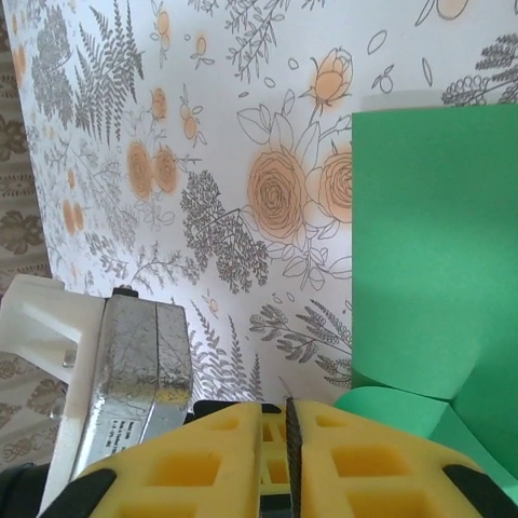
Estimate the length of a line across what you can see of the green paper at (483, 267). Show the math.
Real span: about 10.2 cm
Edges: (483, 107), (483, 444)
Apparent span = 444 - 107 = 337 px
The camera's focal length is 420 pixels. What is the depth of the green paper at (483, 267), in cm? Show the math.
Depth = focal length * real span / apparent span = 420 * 10.2 / 337 = 12.7 cm
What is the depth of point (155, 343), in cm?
11.4
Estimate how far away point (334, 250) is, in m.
0.168
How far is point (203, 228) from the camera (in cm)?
24.4
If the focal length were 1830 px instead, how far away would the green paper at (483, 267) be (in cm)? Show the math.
Depth = focal length * real span / apparent span = 1830 * 10.2 / 337 = 55.4 cm
